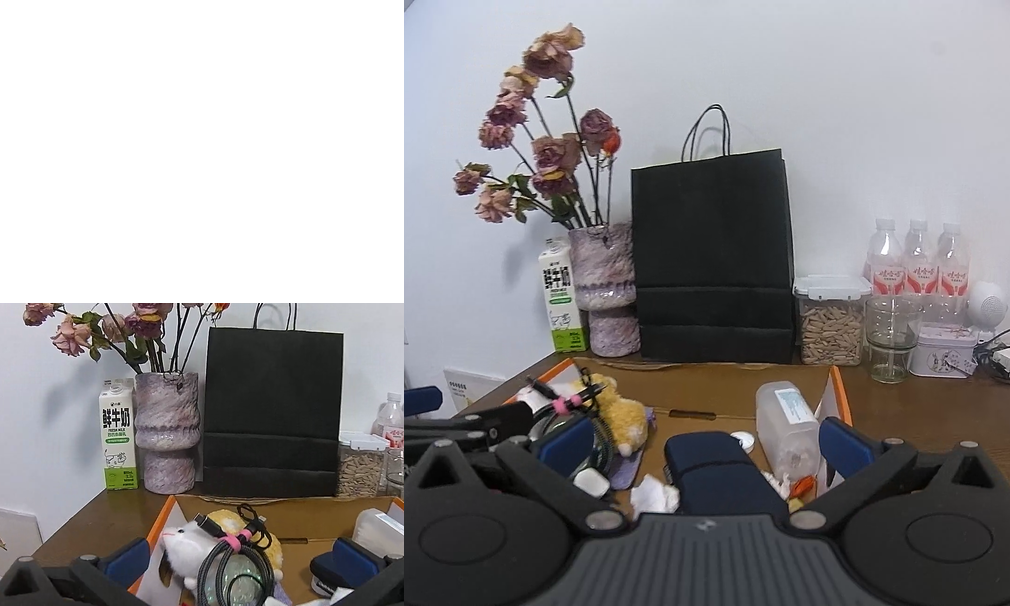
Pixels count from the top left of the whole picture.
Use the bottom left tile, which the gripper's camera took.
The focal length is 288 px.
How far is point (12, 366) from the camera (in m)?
0.604
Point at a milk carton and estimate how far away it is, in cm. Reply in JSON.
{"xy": [118, 436], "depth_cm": 55.5}
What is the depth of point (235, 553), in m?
0.259
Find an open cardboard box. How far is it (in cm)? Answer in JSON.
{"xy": [306, 515], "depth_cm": 39.8}
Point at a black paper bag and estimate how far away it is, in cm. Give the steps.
Location: (273, 412)
Edges: (204, 410), (340, 417)
Size in the image = sqrt((340 - 204)^2 + (417 - 410)^2) = 136 px
Physical size ≈ 25.4 cm
Distance from the camera = focal length * physical size / size in the image = 288 * 25.4 / 136 = 53.8 cm
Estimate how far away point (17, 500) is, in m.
0.725
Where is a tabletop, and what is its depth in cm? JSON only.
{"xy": [98, 519], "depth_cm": 45.0}
